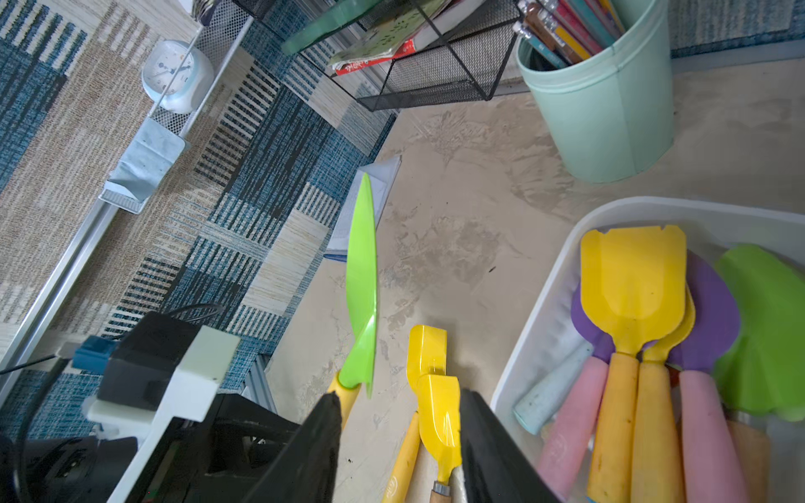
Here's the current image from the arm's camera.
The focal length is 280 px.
[request] To put the mint-green cup dead centre, is aiming the camera a bit more to the left the correct fix?
[reply] No
[request] Seen from the wrist camera, if a straight sideways move brings the gripper against the mint-green cup, which side of the mint-green cup, left or right, stays untouched?
[reply] Right
[request] Cutting the print down the middle and keeping only the left piece, would you still have most of the storage box near (x=536, y=313)?
[reply] No
